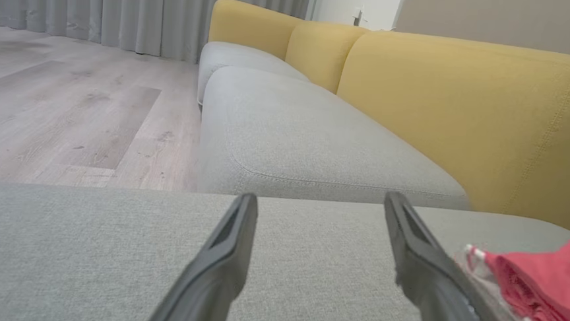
Operator: How far away from the viewer does the grey seat cushion at (292, 142) sit?
Robot: 0.63 metres
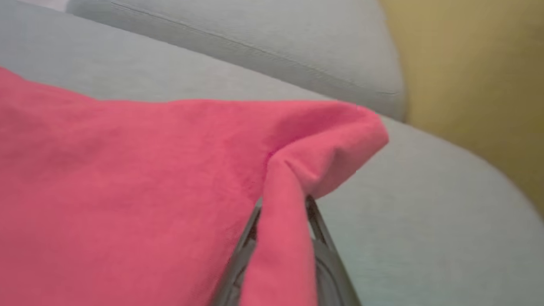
Operator: How far away from the viewer does the spot at pixel (118, 65) sit?
Robot: 0.23 metres
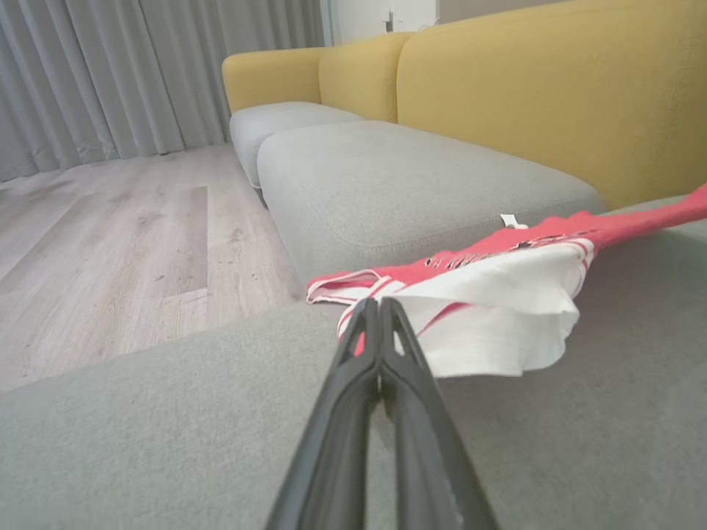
Operator: How far away from the viewer does the yellow backrest at (567, 96) sit?
Robot: 0.75 metres
